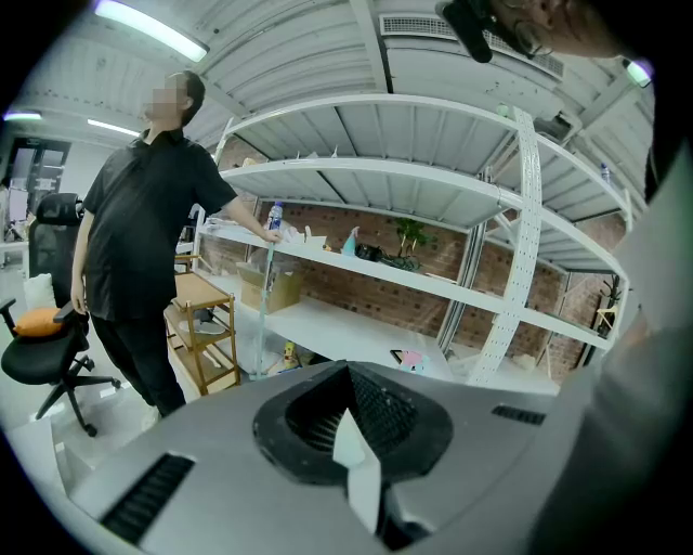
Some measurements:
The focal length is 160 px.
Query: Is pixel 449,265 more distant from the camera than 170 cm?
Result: No
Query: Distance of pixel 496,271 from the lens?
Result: 97.6 cm
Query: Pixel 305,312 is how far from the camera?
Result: 107.8 cm
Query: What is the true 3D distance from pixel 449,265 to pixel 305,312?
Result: 109.3 cm
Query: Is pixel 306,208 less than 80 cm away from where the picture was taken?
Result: No
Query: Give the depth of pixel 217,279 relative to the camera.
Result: 121.6 cm
